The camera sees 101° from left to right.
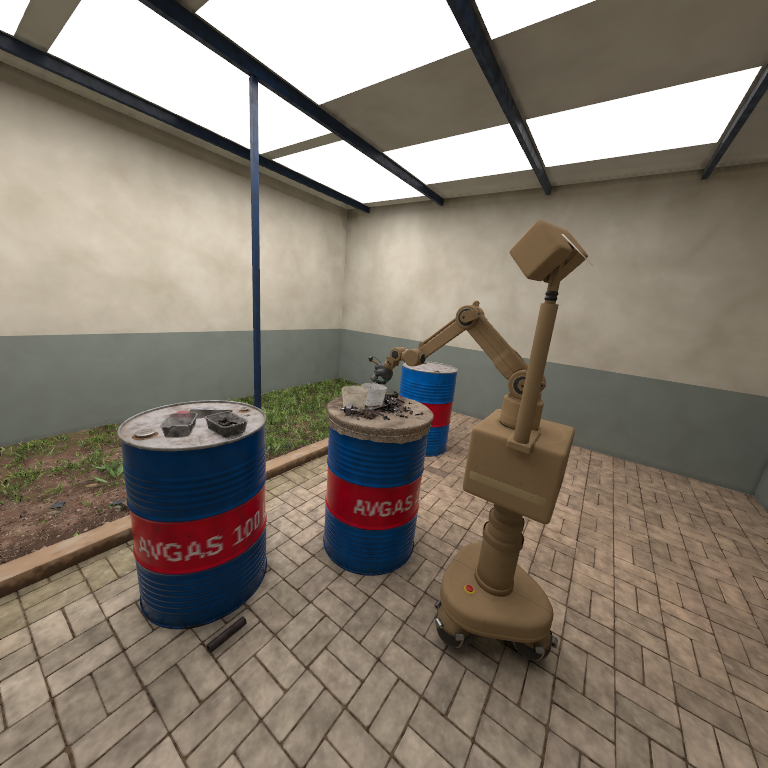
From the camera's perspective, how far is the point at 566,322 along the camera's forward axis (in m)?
3.689

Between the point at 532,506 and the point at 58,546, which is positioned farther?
the point at 58,546

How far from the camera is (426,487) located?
8.763ft

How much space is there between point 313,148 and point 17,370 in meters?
3.289

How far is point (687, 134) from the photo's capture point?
2388mm

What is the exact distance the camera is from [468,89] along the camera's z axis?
6.958 feet

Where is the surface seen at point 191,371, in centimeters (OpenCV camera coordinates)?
(-229.2, -14.9, 376.9)

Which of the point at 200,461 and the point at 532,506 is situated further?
the point at 200,461

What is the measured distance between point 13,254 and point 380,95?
308.5 cm

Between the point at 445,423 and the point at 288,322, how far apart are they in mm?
2894

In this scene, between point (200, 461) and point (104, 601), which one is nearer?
point (200, 461)

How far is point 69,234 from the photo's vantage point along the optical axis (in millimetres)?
2718

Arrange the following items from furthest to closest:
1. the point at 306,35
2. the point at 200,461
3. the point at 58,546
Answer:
1. the point at 306,35
2. the point at 58,546
3. the point at 200,461

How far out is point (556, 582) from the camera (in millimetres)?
1831

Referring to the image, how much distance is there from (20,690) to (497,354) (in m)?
2.175

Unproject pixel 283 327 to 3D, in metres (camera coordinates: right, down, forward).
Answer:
(-1.492, -0.839, 4.701)

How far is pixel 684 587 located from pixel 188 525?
271.8 cm

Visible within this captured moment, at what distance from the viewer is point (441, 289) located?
4.507 meters

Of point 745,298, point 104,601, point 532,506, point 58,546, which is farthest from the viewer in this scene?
point 745,298

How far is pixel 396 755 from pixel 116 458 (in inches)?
111.37

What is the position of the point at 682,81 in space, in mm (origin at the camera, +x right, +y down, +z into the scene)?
(1779, -1803, 1887)

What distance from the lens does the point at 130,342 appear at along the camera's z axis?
322.6 cm

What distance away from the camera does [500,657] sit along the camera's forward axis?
1.407 metres
